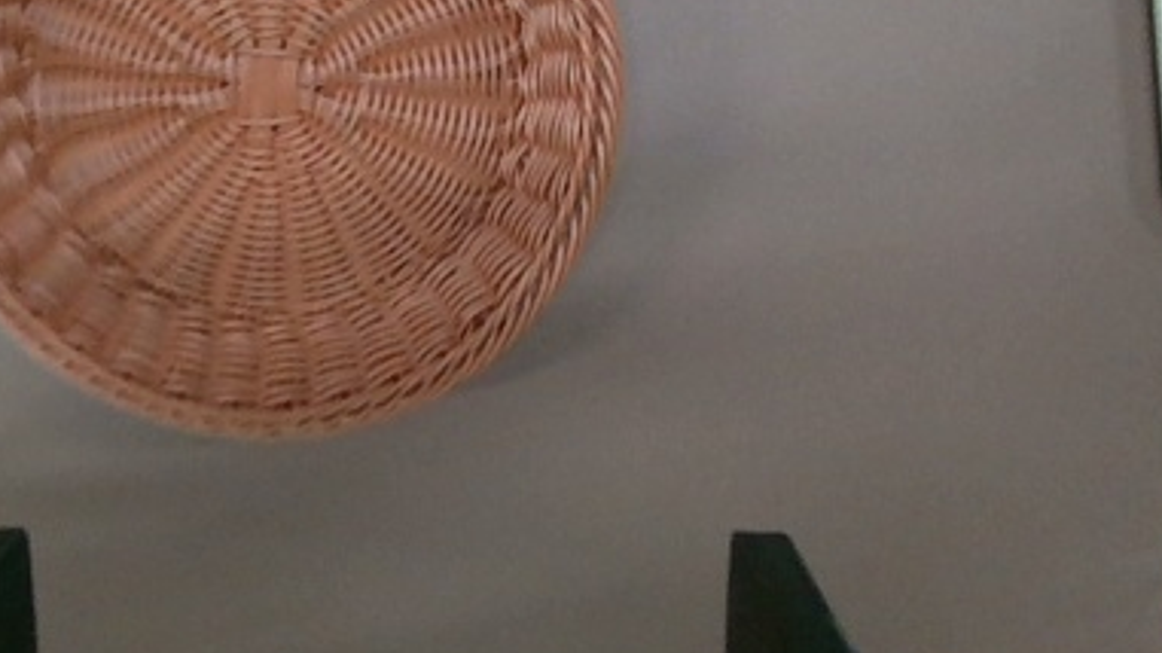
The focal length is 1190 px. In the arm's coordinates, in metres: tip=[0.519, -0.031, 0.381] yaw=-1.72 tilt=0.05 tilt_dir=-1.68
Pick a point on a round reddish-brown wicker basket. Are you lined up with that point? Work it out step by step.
Round reddish-brown wicker basket: pixel (263, 32)
Going straight down, the gripper lands at: (404, 150)
Error right in the picture: about -0.061 m
Error up in the picture: about 0.055 m
Picture right, in the arm's axes = (cos(yaw), sin(yaw)) = (cos(-1.72), sin(-1.72)) = (-0.149, -0.989)
Picture up, in the arm's axes = (-sin(yaw), cos(yaw)) = (0.989, -0.149)
Move = error right * picture right + error up * picture up = -0.061 * (-0.149, -0.989) + 0.055 * (0.989, -0.149) = (0.063, 0.052) m
Goal = tip + move = (0.519, -0.031) + (0.063, 0.052) = (0.582, 0.021) m
Length of the move = sqrt(0.063^2 + 0.052^2) = 0.082 m
Lined up (within 0.02 m)? 0.082 >= 0.02, so no
